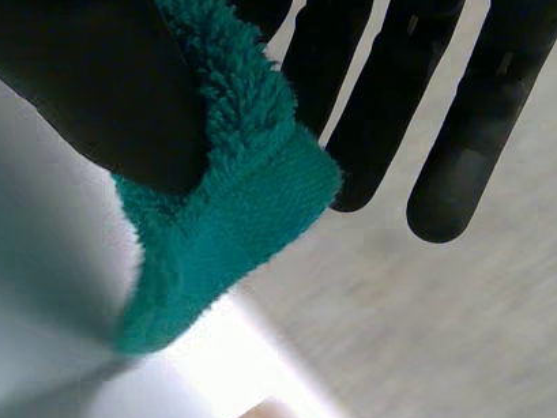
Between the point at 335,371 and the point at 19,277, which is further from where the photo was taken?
the point at 335,371

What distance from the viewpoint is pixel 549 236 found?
1.637 ft

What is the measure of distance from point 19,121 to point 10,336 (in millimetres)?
242

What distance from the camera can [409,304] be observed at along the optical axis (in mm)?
544

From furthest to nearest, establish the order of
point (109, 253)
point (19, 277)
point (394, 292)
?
point (394, 292) > point (109, 253) > point (19, 277)

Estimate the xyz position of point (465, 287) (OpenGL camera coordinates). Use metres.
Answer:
(0.183, -0.078, -0.525)

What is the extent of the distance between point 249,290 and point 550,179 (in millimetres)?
319

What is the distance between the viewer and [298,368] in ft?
1.800

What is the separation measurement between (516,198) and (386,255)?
0.134 meters

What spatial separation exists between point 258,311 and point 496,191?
0.270 meters

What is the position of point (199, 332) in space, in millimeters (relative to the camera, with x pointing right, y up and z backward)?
(-67, -105, -450)

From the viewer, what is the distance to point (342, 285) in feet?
1.846

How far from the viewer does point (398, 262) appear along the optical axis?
1.784 ft

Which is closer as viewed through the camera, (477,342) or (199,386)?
(199,386)

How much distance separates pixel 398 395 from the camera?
55.3cm

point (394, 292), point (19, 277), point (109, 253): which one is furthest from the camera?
point (394, 292)

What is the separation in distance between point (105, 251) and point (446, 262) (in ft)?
1.053

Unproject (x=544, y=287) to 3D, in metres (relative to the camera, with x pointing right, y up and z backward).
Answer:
(0.249, -0.074, -0.501)

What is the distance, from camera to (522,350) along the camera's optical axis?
51.2 cm

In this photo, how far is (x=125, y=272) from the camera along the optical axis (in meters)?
0.433

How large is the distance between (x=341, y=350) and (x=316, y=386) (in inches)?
1.80

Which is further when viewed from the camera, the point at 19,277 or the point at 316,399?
the point at 316,399

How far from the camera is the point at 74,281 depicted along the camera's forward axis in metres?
0.375
